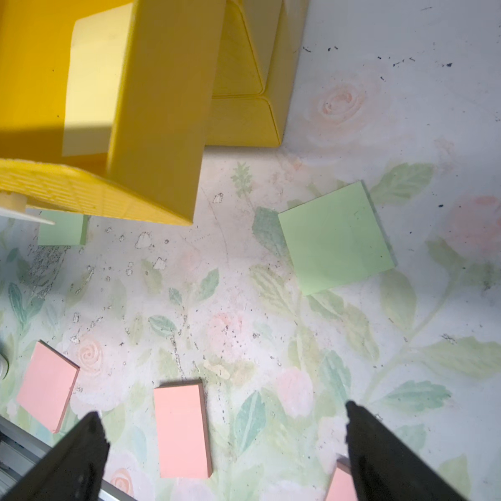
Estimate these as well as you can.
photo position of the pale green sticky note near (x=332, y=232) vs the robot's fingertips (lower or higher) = higher
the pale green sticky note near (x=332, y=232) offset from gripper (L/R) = right 101 millimeters
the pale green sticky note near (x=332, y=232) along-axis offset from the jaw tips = 177 millimeters
